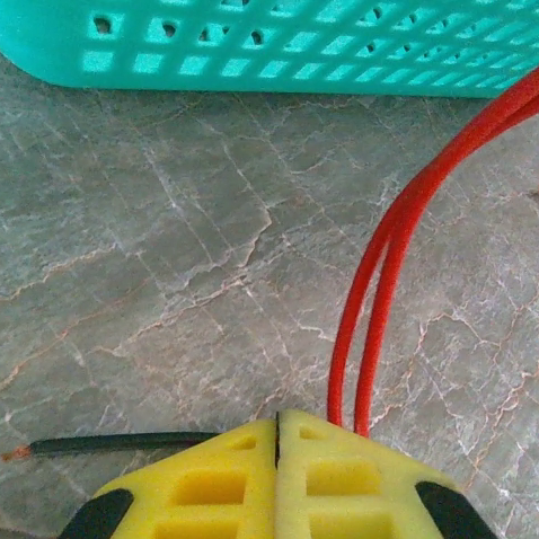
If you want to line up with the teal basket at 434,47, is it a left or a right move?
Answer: Right.
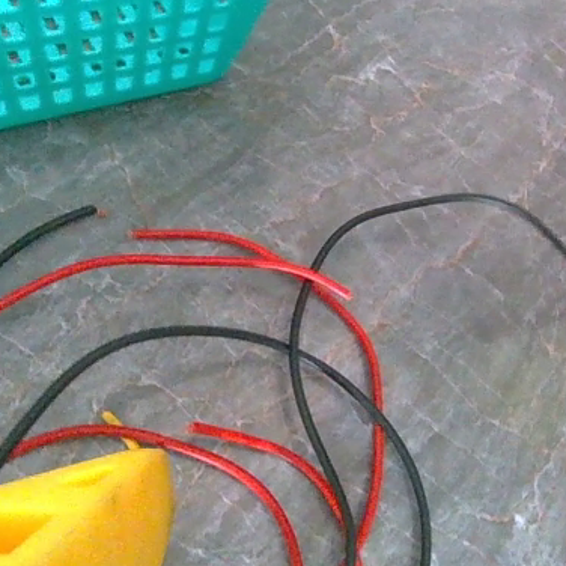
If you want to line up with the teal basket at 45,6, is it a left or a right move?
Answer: Left.
